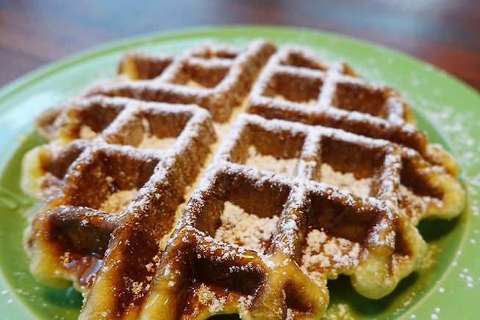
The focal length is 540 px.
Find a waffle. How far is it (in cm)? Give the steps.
Location: (227, 198)
Opposite edges: (33, 220), (454, 168)
Size in pixels = sqrt((454 - 33)**2 + (220 - 168)**2) = 424 px
Actual size ~ 12.5 cm
Depth = focal length * actual size / size in pixels = 540 * 12.5 / 424 = 15.9 cm
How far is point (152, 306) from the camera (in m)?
0.136
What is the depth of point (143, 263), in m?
0.149
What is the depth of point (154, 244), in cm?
15.2
